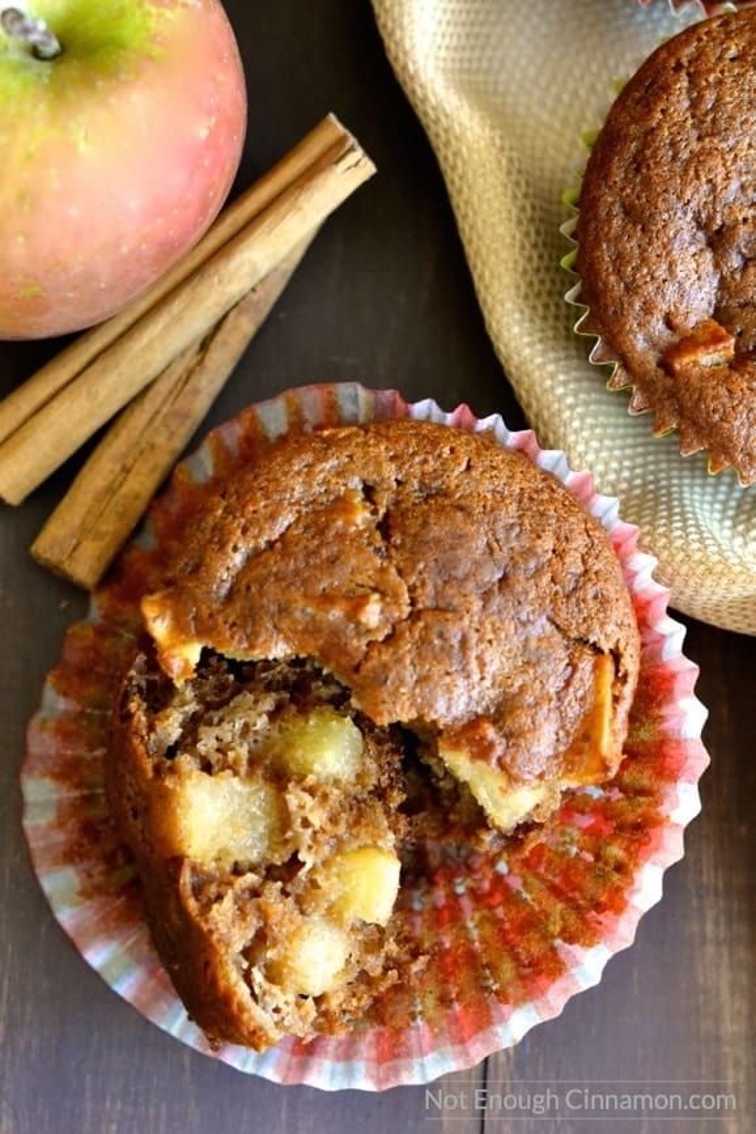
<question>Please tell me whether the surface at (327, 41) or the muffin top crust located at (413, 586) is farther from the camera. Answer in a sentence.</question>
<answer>The surface at (327, 41) is further.</answer>
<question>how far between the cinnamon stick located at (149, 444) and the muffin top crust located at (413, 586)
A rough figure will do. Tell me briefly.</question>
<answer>About 3 in.</answer>
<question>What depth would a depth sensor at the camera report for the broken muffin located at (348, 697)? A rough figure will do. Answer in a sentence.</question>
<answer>That's 12 in.</answer>
